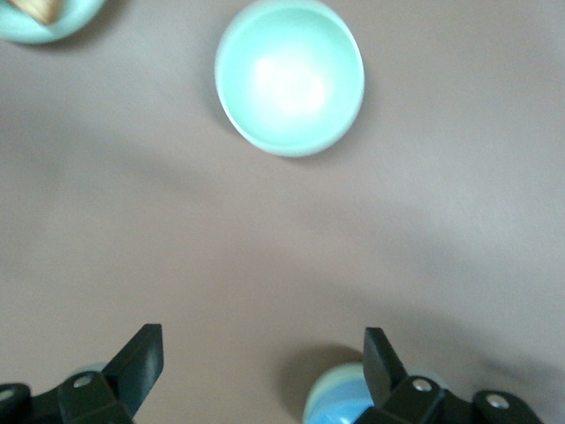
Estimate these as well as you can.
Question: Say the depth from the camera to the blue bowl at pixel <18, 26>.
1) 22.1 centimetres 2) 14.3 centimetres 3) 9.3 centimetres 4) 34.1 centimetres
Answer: 4)

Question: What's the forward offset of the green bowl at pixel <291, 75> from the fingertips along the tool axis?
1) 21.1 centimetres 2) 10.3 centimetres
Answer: 1)

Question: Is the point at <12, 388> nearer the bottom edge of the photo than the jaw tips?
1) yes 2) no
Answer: 1)

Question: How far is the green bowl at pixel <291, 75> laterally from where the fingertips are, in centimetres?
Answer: 1.7 centimetres right

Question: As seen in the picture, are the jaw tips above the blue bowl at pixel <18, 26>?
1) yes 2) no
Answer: 2)

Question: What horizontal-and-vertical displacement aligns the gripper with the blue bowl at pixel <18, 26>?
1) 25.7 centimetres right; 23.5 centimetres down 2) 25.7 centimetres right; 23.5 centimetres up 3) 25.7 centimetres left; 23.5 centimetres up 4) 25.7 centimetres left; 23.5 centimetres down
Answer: 3)

